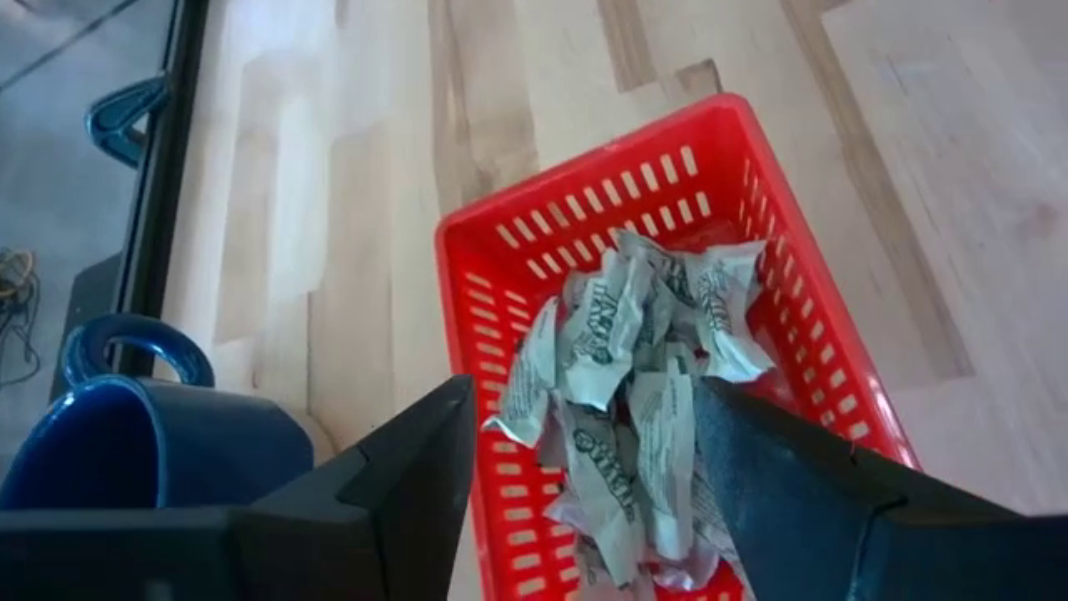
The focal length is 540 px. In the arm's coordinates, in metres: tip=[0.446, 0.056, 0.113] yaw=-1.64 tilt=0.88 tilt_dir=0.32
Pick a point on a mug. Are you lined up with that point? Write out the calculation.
Mug: pixel (87, 458)
Spot straight below the gripper: (656, 446)
Gap right in the picture ≈ -0.234 m
Gap up in the picture ≈ 0.009 m (measured parallel to the ground, though from here the point appears below the landing spot)
Picture right, in the arm's axes = (cos(yaw), sin(yaw)) = (cos(-1.64), sin(-1.64)) = (-0.069, -0.998)
Picture up, in the arm's axes = (-sin(yaw), cos(yaw)) = (0.998, -0.069)
Move = gap right × picture right + gap up × picture up = -0.234 × (-0.069, -0.998) + 0.009 × (0.998, -0.069) = (0.025, 0.233) m
Goal = tip + move = (0.446, 0.056) + (0.025, 0.233) = (0.471, 0.289) m
Length of the move = √(0.025² + 0.233²) = 0.234 m
Lined up (within 0.02 m)? 0.234 ≥ 0.02, so no
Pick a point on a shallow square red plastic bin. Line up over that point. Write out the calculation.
Shallow square red plastic bin: pixel (685, 182)
Spot straight below the gripper: (656, 446)
Gap right in the picture ≈ 0.019 m
Gap up in the picture ≈ 0.091 m
Picture right, in the arm's axes = (cos(yaw), sin(yaw)) = (cos(-1.64), sin(-1.64)) = (-0.069, -0.998)
Picture up, in the arm's axes = (-sin(yaw), cos(yaw)) = (0.998, -0.069)
Move = gap right × picture right + gap up × picture up = 0.019 × (-0.069, -0.998) + 0.091 × (0.998, -0.069) = (0.090, -0.025) m
Goal = tip + move = (0.446, 0.056) + (0.090, -0.025) = (0.536, 0.031) m
Length of the move = √(0.090² + (-0.025)²) = 0.093 m
Lined up before moving (within 0.02 m)? 0.093 ≥ 0.02, so no
